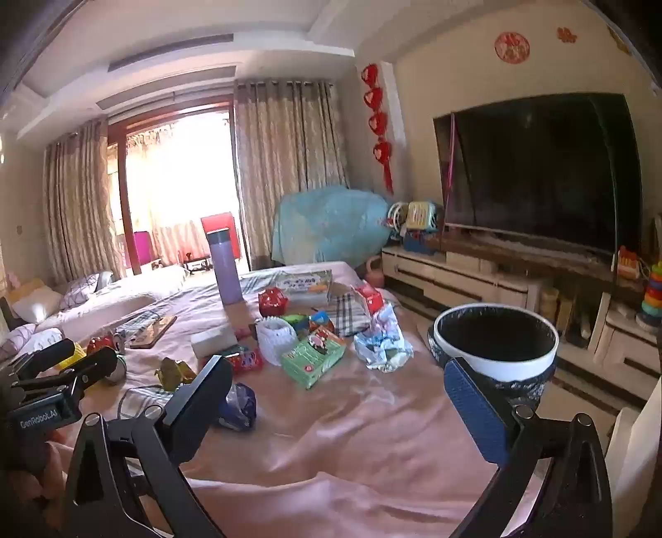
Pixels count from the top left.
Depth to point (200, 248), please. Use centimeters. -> Depth: 334.5cm.
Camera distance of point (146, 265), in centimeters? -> Its depth is about 279.5cm.
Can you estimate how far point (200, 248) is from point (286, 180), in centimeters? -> roughly 180.4cm
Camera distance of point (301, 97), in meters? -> I'd say 2.213m.
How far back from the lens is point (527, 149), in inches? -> 32.2in.
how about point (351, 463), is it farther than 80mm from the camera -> yep
